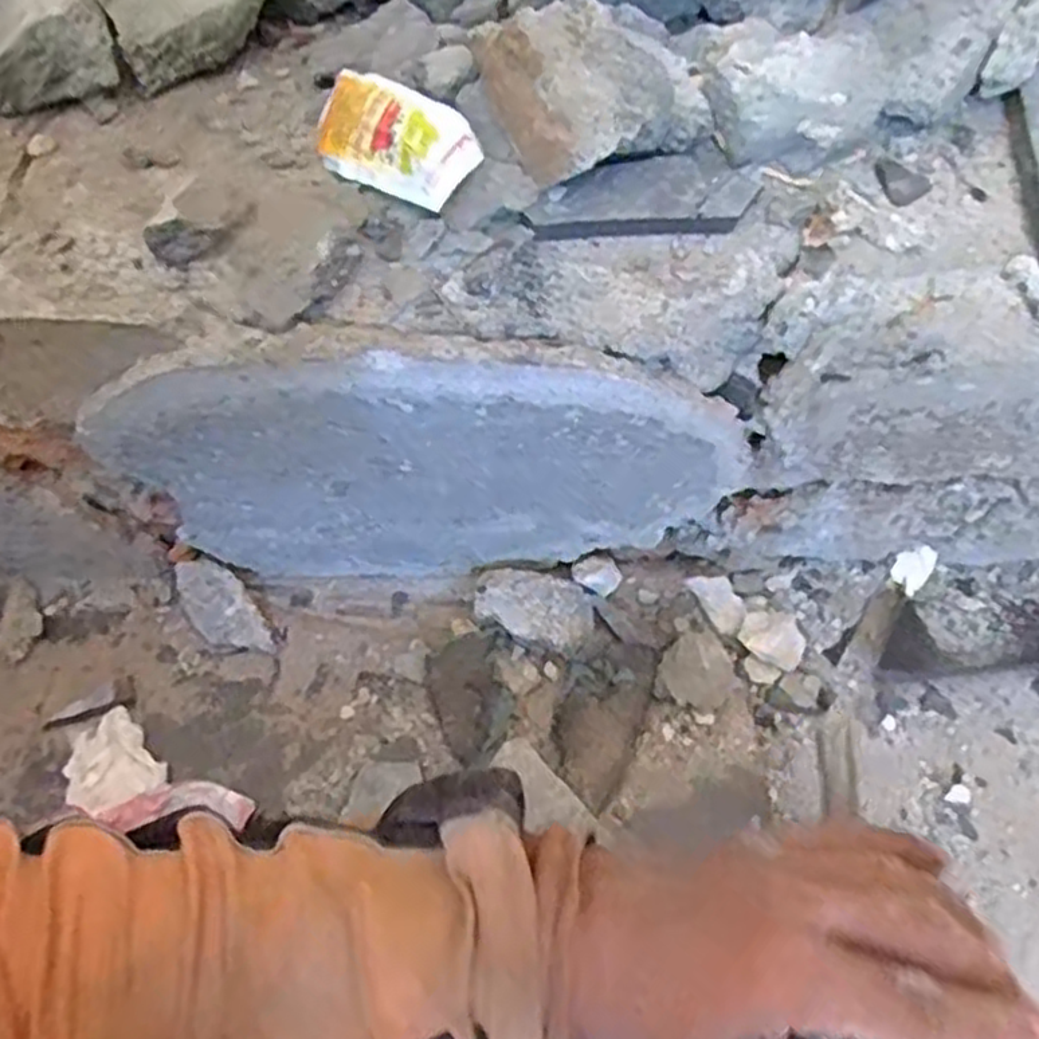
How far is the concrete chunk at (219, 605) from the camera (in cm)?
43.0
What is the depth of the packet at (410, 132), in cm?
32.6
